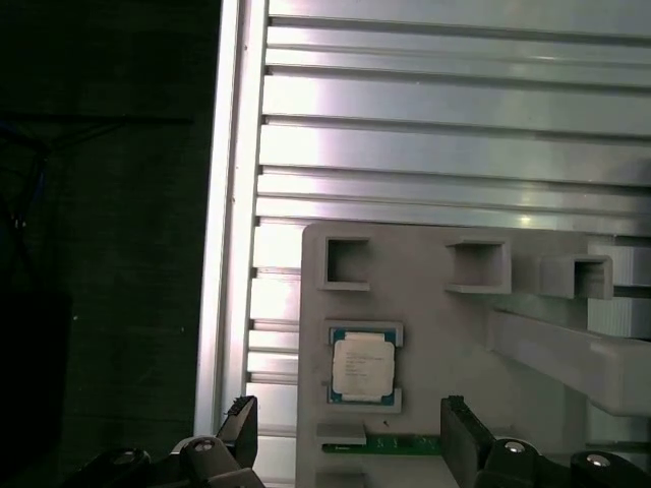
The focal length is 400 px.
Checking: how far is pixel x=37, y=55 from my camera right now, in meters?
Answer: 1.173 m.
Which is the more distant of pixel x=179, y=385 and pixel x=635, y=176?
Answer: Pixel x=179, y=385.
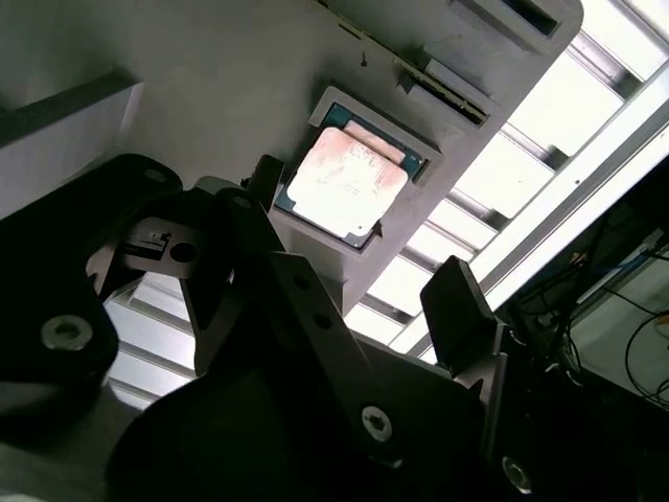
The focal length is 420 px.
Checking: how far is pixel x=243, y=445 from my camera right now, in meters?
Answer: 0.061 m.
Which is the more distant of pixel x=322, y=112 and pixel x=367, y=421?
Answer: Pixel x=322, y=112.
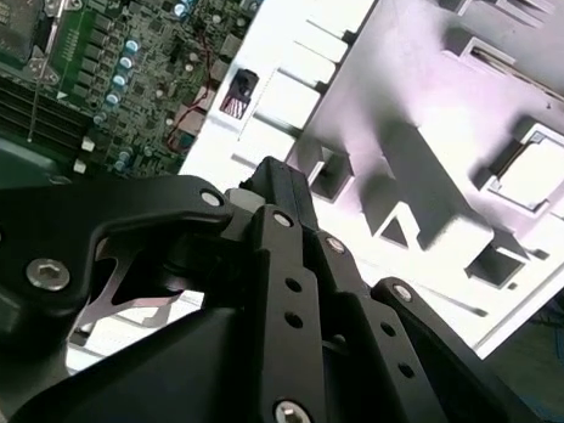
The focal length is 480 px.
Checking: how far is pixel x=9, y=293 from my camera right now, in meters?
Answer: 0.066 m.
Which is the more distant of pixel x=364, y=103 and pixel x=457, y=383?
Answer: Pixel x=364, y=103.
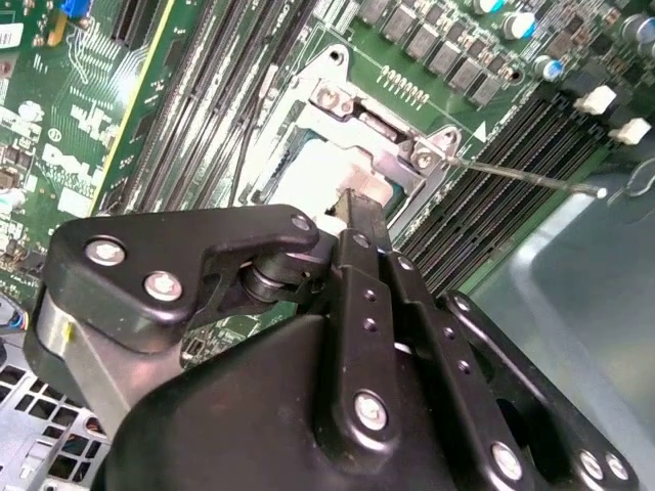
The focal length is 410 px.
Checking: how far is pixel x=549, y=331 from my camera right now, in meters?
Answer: 0.161 m.
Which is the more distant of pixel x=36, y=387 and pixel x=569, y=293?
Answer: Pixel x=36, y=387.
